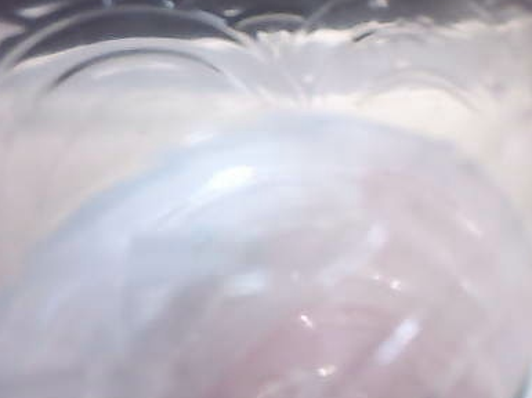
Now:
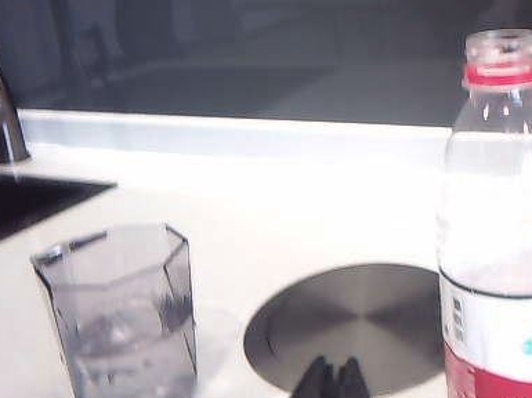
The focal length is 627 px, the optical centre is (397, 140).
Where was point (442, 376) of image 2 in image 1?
out of view
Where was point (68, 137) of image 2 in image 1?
out of view
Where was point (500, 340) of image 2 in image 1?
out of view
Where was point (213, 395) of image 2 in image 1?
out of view
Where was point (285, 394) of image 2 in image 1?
out of view
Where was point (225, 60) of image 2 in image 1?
out of view
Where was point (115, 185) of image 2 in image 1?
out of view
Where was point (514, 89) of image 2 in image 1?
out of view
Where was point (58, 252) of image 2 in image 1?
out of view
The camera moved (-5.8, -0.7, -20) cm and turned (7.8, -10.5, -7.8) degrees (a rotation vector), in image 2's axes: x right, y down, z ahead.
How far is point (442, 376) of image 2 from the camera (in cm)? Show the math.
Same point in image 1: out of view, so can't triangulate
Estimated depth: about 39.8 cm
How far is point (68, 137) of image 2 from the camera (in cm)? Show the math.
Same point in image 1: out of view, so can't triangulate
Estimated depth: about 94.7 cm
